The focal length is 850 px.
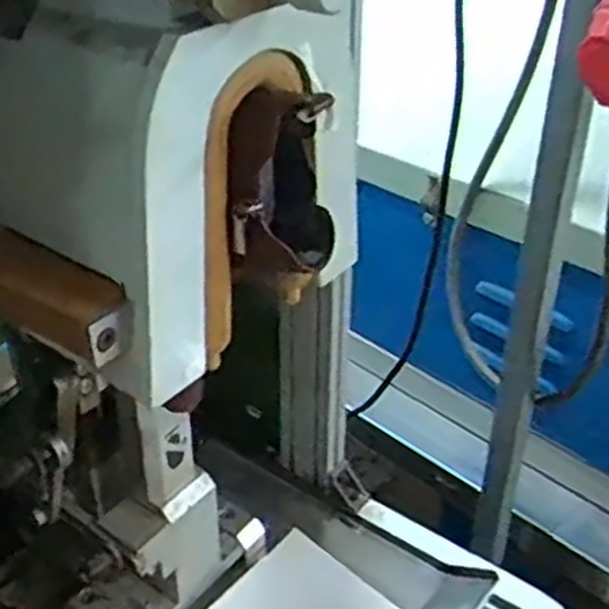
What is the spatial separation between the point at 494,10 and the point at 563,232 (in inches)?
18.62

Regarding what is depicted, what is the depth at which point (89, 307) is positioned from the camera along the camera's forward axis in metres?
0.46

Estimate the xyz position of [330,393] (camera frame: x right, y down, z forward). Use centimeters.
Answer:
(2.5, 8.6, 83.5)

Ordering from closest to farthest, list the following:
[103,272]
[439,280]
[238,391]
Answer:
[103,272], [238,391], [439,280]

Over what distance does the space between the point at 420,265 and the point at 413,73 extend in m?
0.54

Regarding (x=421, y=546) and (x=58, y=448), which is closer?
(x=58, y=448)

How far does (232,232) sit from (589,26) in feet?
1.15

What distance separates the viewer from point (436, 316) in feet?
3.63

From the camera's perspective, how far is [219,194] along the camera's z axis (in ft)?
1.49

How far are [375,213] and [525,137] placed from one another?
260 millimetres

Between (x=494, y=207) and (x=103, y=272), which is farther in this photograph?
(x=494, y=207)

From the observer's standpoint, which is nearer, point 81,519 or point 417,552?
point 81,519

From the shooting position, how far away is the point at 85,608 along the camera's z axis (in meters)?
0.73

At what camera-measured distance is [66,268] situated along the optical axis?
483 millimetres

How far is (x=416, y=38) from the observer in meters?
1.42

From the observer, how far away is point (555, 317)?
3.127 feet

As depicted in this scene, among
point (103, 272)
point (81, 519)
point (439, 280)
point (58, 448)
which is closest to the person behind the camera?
point (103, 272)

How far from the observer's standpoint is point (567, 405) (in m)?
0.99

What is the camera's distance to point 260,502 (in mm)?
886

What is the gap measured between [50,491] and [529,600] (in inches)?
16.92

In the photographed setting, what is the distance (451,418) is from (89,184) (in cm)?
78.2

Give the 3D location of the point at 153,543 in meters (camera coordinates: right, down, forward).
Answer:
(-0.124, 0.195, 0.693)

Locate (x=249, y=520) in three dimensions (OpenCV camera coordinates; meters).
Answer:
(-0.053, 0.206, 0.818)
